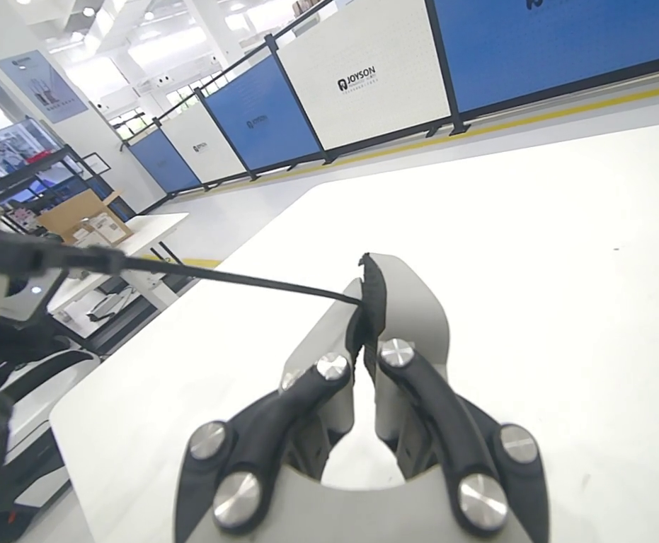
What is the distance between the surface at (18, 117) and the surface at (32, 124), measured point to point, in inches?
15.0 inches
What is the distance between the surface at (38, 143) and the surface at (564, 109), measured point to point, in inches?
203.7 inches
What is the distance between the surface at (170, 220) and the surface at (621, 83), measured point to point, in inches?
96.2 inches
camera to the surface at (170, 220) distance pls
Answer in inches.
57.3 inches
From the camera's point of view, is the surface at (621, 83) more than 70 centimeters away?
yes
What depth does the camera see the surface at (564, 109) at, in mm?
1683 millimeters
